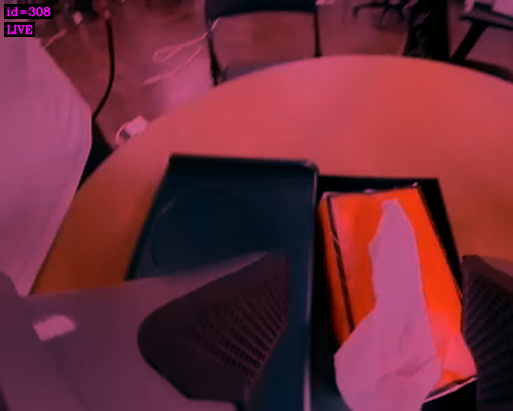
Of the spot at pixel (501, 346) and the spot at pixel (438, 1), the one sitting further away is the spot at pixel (438, 1).
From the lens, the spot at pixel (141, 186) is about 0.351 m away.
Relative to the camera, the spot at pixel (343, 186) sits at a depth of 0.286 m.
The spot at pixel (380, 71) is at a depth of 0.401 m.
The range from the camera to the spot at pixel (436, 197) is 0.256 m.
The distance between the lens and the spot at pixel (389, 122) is 0.336 m.
